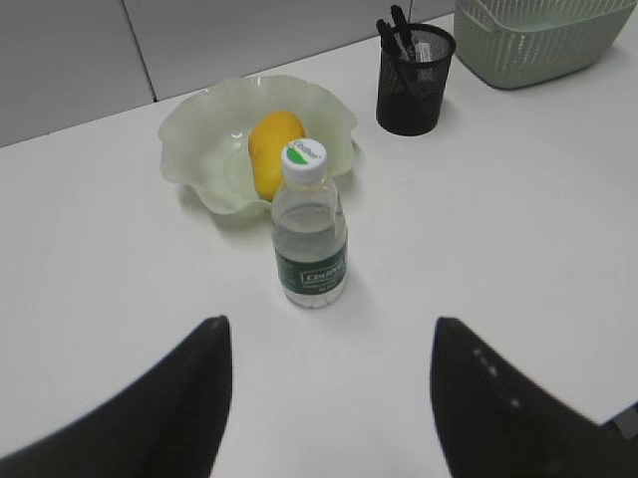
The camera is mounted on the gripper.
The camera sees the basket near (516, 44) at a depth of 57.9 cm.
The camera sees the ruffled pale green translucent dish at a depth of 56.4 cm.
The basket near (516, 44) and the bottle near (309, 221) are 38.8 cm apart.
